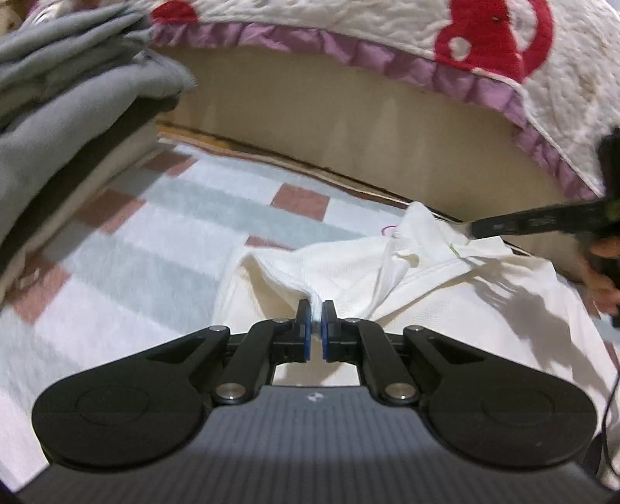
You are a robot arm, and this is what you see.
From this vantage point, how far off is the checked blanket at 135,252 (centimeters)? 25.2 centimetres
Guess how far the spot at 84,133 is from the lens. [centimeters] 19.4 centimetres
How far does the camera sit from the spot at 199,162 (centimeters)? 40.6 centimetres
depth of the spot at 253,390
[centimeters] 6.3 centimetres
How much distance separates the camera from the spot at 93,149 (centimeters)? 24.4 centimetres
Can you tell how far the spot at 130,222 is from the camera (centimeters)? 27.8 centimetres
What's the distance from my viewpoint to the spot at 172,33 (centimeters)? 36.9 centimetres
